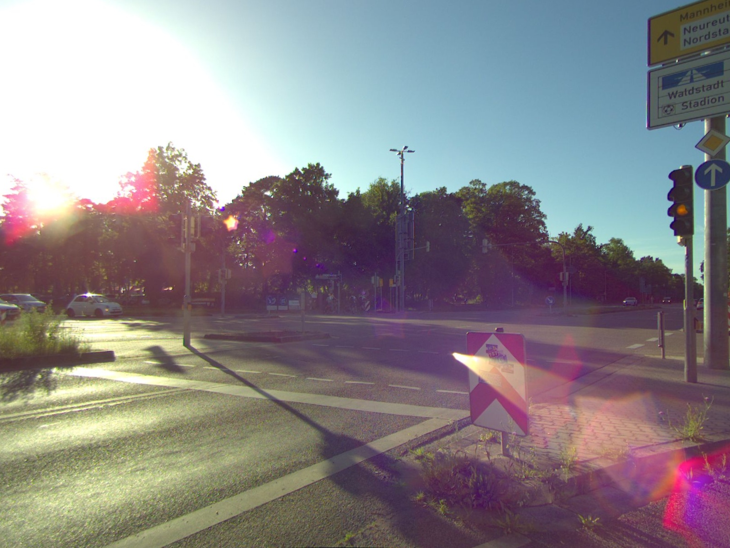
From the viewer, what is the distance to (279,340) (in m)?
11.8

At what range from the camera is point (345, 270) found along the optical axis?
179ft

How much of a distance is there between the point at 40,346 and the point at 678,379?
11.2 metres

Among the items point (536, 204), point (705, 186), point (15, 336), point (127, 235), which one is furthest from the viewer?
point (536, 204)

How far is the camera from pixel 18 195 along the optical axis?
66.4m

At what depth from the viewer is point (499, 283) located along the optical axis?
71.1 metres

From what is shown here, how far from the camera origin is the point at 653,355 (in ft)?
33.7

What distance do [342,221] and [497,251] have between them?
28413 millimetres

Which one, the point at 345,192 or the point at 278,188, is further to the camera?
the point at 278,188

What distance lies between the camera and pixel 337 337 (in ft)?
41.2

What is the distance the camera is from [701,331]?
55.3 feet

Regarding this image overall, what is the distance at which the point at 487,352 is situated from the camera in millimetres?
10322

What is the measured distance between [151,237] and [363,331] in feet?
126

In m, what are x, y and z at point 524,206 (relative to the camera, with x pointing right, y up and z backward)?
(24.78, 10.17, -71.63)

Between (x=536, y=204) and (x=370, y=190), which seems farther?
(x=536, y=204)

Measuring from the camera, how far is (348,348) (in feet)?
33.5

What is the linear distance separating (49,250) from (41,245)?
67.7 inches

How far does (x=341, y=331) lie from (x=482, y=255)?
6211 cm

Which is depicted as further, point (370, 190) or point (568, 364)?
point (370, 190)

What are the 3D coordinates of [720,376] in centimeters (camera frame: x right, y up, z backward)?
(586, -164, -771)

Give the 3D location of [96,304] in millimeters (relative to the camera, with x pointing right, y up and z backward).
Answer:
(-17226, -1855, -27988)

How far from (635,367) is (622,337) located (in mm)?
6284

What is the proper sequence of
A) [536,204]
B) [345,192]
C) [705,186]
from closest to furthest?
[705,186] → [345,192] → [536,204]
